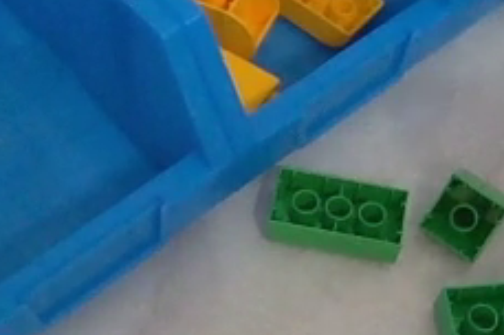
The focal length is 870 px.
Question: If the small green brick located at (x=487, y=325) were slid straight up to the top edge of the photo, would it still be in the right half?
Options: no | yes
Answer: yes

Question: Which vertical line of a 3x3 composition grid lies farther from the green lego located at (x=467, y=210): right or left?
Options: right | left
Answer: left

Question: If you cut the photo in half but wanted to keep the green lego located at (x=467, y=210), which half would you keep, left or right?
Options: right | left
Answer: right

